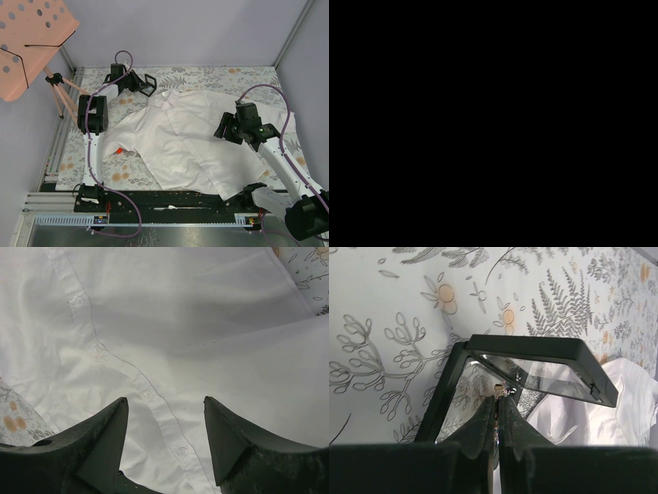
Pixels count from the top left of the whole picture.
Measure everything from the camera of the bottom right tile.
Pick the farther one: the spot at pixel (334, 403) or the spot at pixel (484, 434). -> the spot at pixel (334, 403)
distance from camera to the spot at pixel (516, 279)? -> 18.5 centimetres
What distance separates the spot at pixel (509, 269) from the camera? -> 17.8 centimetres
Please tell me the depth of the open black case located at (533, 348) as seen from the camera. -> 10.6 centimetres
